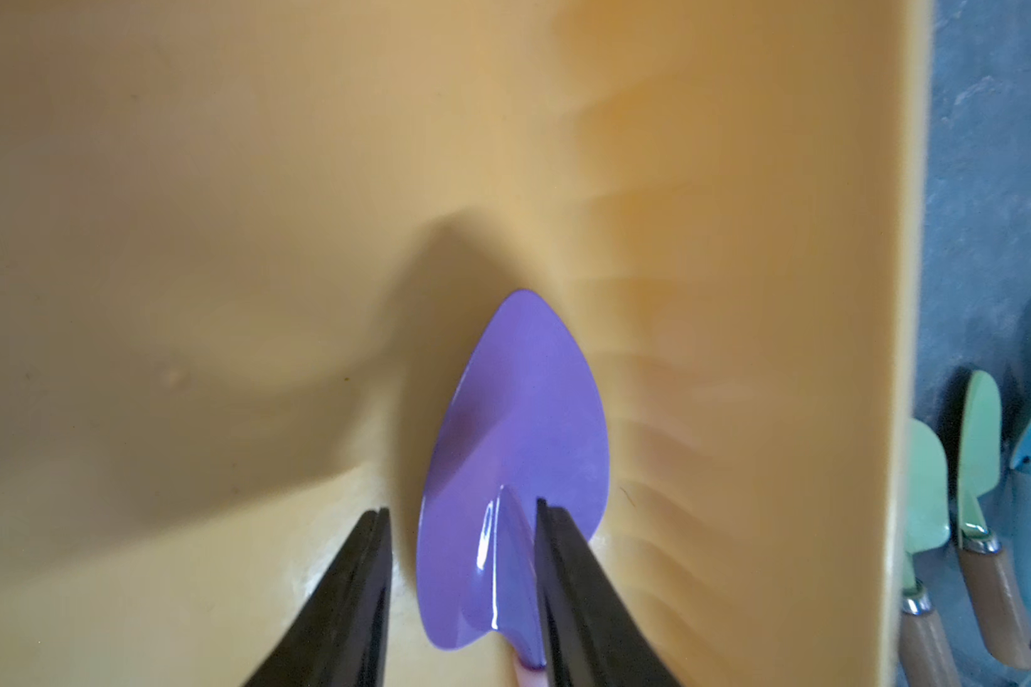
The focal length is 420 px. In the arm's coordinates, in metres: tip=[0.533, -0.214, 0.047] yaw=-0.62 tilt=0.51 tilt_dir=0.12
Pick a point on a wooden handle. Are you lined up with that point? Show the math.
Wooden handle: at (925, 657)
Where the gripper would land: (431, 494)
Gap right in the image ≈ 0.290 m
Gap up in the image ≈ -0.157 m
Image right, in the arm's axes = (cos(yaw), sin(yaw)) = (cos(-0.62), sin(-0.62)) = (0.814, -0.581)
Image up, in the arm's axes = (-sin(yaw), cos(yaw)) = (0.581, 0.814)
Move = gap right · image right + gap up · image up = 0.290 · (0.814, -0.581) + (-0.157) · (0.581, 0.814) = (0.145, -0.296) m
Target = tip + move = (0.533, -0.214) + (0.145, -0.296) = (0.678, -0.510) m
Distance to move = √(0.145² + (-0.296)²) = 0.330 m
Lined up (within 0.02 m)? 0.330 ≥ 0.02, so no
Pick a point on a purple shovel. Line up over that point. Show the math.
Purple shovel: at (520, 447)
Where the gripper would land: (431, 494)
Gap right in the image ≈ 0.026 m
Gap up in the image ≈ 0.009 m
Image right, in the arm's axes = (cos(yaw), sin(yaw)) = (cos(-0.62), sin(-0.62)) = (0.814, -0.581)
Image up, in the arm's axes = (-sin(yaw), cos(yaw)) = (0.581, 0.814)
Move = gap right · image right + gap up · image up = 0.026 · (0.814, -0.581) + 0.009 · (0.581, 0.814) = (0.026, -0.008) m
Target = tip + move = (0.533, -0.214) + (0.026, -0.008) = (0.559, -0.222) m
Distance to move = √(0.026² + (-0.008)²) = 0.027 m
Lined up to begin with (within 0.02 m)? 0.027 ≥ 0.02, so no
